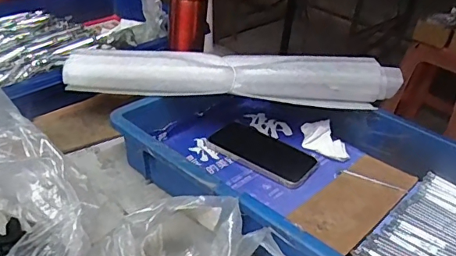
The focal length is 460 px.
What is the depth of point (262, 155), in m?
0.627
